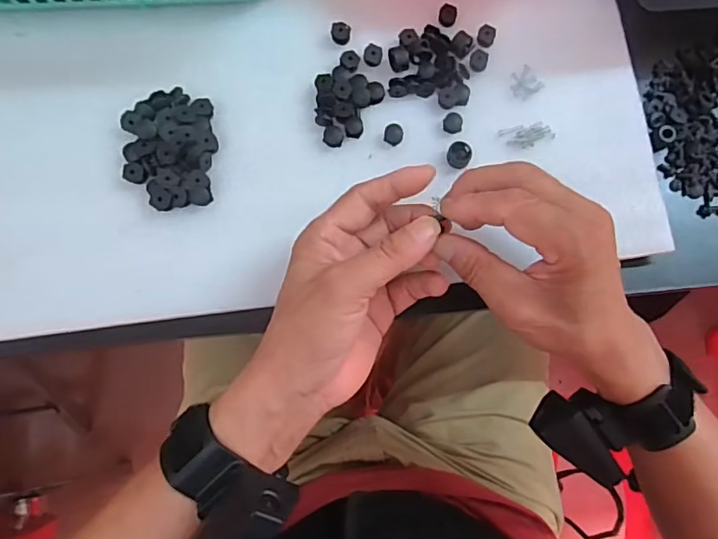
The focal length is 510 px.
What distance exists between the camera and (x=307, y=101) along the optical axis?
1.213ft

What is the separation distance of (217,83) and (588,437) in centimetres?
34.0

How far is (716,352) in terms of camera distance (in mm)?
1016

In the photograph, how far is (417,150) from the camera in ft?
1.201

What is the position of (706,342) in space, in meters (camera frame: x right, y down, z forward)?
(0.771, 0.163, 1.037)

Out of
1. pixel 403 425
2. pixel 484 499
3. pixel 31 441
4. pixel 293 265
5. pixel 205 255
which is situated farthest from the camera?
pixel 31 441

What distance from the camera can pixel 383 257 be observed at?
0.269 meters

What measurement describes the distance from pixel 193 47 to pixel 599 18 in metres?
0.302

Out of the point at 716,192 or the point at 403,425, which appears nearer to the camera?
the point at 716,192

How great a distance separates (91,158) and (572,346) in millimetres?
323

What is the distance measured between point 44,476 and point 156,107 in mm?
943

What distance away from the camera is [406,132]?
0.368 m

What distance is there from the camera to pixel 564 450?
0.994ft

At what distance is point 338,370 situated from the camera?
0.933 ft

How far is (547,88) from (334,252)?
212mm

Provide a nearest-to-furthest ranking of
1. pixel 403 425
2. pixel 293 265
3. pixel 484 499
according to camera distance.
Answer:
pixel 293 265
pixel 484 499
pixel 403 425

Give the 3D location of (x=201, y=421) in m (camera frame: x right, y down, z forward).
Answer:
(-0.083, 0.083, 0.285)

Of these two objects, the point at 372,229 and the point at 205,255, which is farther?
the point at 205,255

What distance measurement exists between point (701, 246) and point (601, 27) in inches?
7.28

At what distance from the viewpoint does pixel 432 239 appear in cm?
27.7

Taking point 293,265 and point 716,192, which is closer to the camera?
point 293,265

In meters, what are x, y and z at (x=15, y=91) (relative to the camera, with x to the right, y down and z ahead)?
(-0.219, -0.114, 0.370)

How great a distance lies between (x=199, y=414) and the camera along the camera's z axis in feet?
0.951
